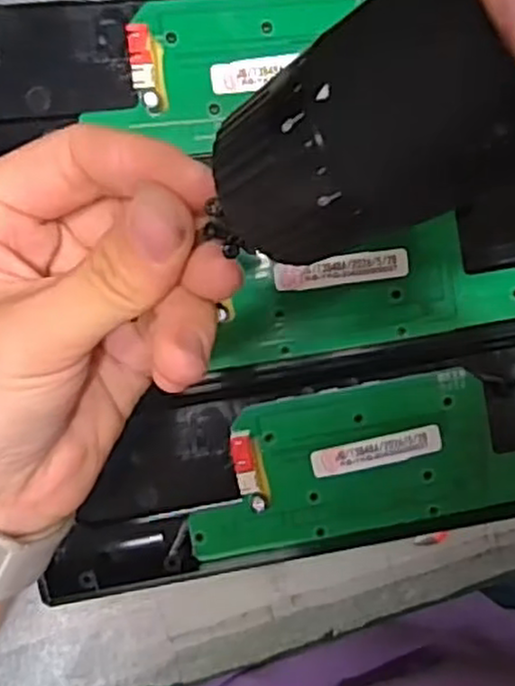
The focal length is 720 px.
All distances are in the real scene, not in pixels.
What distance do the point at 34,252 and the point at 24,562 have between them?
8.8cm

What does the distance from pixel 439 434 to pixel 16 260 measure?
0.157 metres

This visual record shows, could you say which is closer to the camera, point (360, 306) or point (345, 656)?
point (360, 306)

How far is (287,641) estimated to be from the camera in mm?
284

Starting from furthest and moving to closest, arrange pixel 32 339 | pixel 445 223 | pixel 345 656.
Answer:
pixel 345 656 > pixel 445 223 > pixel 32 339

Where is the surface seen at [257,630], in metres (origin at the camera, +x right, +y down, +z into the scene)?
(0.000, 0.116, 0.284)

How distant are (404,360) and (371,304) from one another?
0.024m

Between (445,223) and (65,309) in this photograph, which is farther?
(445,223)

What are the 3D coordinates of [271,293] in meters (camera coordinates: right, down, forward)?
(0.006, -0.018, 0.267)

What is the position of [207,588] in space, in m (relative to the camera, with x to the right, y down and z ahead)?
(-0.019, 0.097, 0.281)

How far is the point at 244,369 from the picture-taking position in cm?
27.0

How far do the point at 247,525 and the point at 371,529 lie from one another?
47mm

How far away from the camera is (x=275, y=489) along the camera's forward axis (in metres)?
0.266

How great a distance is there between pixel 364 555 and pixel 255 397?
0.077m

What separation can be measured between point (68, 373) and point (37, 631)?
0.148m

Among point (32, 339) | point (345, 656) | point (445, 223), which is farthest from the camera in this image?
point (345, 656)

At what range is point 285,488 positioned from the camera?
0.266 metres

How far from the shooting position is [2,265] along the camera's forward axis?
194 millimetres

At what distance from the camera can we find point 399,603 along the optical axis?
28.2 cm

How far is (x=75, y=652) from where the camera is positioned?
28.6cm

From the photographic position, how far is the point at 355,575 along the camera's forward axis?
0.279 metres

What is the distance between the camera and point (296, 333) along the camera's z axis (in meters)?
0.267

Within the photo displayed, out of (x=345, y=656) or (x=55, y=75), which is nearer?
(x=55, y=75)
